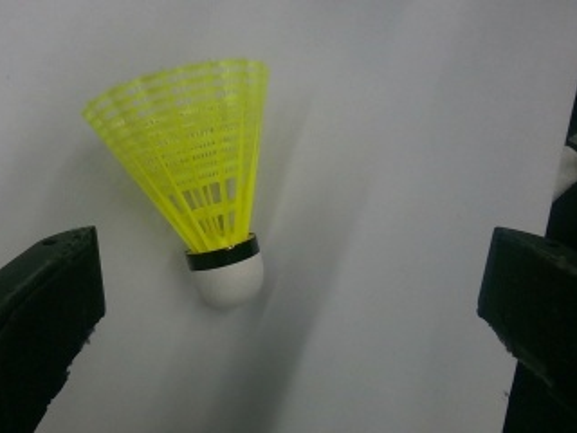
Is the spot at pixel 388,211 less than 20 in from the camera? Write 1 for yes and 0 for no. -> 1
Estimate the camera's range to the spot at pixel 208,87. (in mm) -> 115 mm, roughly.
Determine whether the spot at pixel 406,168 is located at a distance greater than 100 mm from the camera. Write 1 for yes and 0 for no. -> 1
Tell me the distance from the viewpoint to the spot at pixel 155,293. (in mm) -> Depth: 154 mm.
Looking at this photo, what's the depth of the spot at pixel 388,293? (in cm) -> About 17.1 cm from the camera.
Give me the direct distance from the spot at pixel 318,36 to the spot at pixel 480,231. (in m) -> Looks like 0.118 m.
